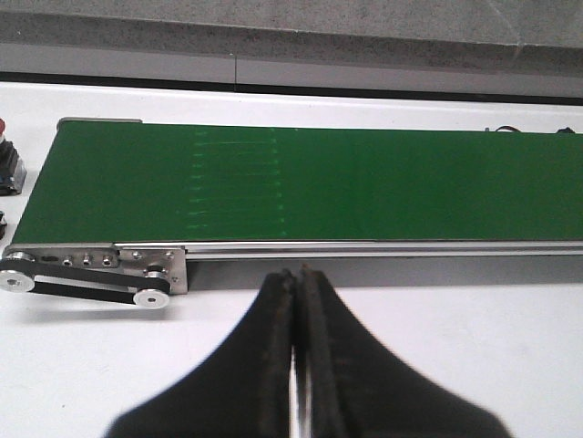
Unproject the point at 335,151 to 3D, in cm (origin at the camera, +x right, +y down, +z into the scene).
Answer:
(4.3, -4.7, 44.4)

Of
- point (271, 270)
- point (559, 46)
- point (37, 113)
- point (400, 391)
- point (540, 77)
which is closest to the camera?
point (400, 391)

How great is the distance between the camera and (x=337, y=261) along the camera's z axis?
0.442 meters

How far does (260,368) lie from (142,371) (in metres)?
0.319

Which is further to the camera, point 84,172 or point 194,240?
point 84,172

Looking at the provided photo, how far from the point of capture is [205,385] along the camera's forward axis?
0.219 feet

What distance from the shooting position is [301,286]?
11.2cm

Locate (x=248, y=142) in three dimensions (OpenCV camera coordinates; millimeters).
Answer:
(-44, -55, 442)

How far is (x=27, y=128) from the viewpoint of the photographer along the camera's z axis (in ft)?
1.718

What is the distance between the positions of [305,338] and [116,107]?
53.8 centimetres

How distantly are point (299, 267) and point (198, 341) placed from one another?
118 millimetres

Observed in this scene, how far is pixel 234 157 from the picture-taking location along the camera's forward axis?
425mm

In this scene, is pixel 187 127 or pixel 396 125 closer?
pixel 187 127

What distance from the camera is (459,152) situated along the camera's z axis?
1.509ft

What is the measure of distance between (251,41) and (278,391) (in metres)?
0.541

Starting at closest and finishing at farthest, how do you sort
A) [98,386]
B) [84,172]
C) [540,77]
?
[98,386], [84,172], [540,77]

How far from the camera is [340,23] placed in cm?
57.4

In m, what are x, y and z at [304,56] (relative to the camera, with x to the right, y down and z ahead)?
(0.016, -0.185, 0.581)

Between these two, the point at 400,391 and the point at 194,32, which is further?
the point at 194,32

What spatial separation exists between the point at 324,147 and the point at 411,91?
0.262 metres

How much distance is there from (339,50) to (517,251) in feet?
1.076

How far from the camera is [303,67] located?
59.9 cm

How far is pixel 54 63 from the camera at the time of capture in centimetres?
57.5
